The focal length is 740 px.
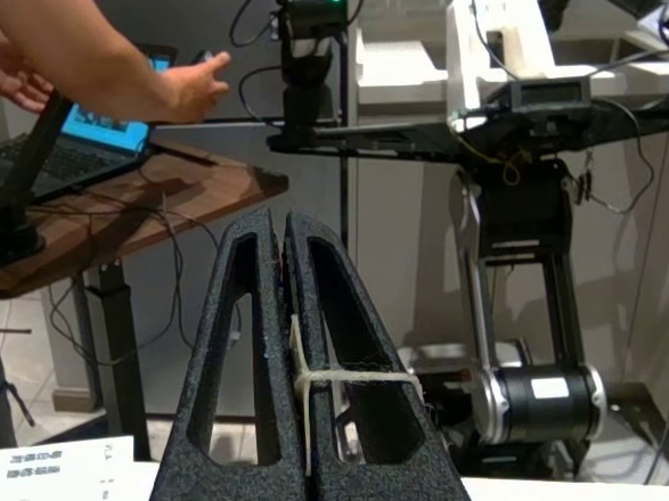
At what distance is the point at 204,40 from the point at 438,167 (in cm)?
58.6

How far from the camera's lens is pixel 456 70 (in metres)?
1.353

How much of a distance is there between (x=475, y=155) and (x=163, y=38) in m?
0.690

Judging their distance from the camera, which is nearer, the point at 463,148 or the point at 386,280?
the point at 463,148

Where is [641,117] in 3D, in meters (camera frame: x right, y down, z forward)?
(0.486, -0.213, 1.294)

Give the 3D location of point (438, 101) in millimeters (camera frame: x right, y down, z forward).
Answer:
(210, -310, 1623)

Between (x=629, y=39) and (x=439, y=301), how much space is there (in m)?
0.795

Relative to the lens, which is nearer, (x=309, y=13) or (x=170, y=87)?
(x=170, y=87)

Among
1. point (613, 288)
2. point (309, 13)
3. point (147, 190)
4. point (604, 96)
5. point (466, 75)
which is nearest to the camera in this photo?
point (309, 13)

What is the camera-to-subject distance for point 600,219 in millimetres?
1703

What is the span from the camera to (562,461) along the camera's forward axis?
1344mm

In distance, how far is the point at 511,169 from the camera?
126.3 centimetres

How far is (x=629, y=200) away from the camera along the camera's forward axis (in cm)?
168.6

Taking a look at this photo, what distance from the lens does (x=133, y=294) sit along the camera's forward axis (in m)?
1.666

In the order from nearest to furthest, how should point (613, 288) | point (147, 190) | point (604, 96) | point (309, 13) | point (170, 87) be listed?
point (170, 87)
point (309, 13)
point (147, 190)
point (604, 96)
point (613, 288)

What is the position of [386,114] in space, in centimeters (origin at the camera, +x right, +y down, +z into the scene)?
(10.7, -29.2, 165.3)

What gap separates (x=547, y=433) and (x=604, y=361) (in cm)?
69.0

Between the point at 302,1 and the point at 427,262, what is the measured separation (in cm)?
95.7

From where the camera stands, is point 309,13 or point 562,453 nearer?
point 309,13

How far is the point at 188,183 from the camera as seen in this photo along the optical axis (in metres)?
1.179

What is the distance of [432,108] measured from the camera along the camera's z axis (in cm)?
161.4

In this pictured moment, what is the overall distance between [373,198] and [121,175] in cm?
70.6

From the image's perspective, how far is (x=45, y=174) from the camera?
3.808 feet
